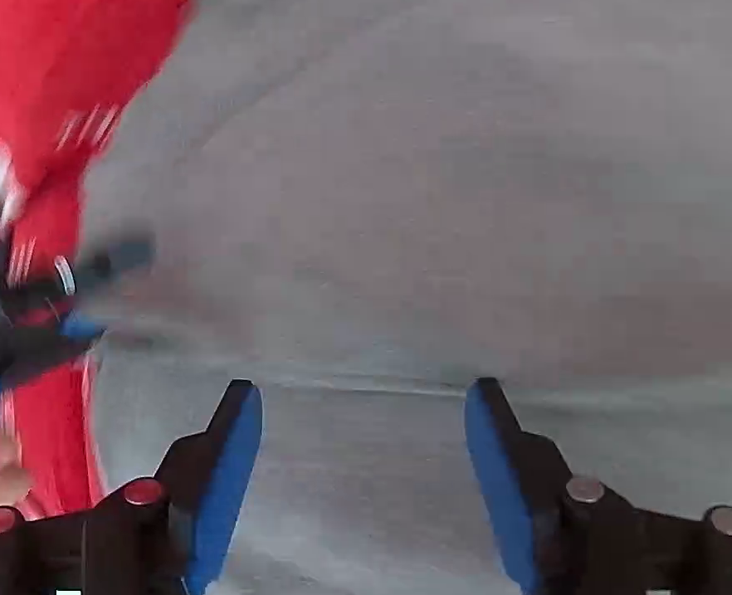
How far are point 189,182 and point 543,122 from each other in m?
0.20

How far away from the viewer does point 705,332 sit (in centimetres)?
10.7

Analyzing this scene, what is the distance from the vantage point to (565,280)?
13.5 cm

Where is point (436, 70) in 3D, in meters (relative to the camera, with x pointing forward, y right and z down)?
(0.173, 0.026, -0.082)

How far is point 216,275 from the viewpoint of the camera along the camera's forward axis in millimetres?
246

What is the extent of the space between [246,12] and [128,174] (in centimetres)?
14.8

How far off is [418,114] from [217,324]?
0.450 feet

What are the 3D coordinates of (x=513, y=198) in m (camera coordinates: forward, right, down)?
(0.149, 0.045, -0.030)

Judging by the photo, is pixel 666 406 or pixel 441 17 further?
pixel 441 17

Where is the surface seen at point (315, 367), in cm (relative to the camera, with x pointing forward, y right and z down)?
(19.6, -1.9, 2.7)

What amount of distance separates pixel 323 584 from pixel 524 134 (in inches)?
7.21

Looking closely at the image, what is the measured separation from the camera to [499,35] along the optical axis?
6.14 inches

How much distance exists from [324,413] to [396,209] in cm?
8.0

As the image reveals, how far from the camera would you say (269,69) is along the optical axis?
24.2 centimetres

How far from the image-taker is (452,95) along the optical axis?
0.548ft

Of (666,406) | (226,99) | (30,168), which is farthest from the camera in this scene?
(30,168)

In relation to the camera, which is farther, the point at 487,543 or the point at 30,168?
the point at 30,168

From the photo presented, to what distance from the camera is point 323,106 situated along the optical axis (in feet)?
0.69

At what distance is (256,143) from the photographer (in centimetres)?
23.9

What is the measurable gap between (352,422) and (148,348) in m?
0.16

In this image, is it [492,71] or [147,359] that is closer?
[492,71]

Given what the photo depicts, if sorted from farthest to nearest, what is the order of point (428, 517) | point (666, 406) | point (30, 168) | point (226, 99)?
1. point (30, 168)
2. point (226, 99)
3. point (428, 517)
4. point (666, 406)

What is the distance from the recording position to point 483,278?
0.15 m
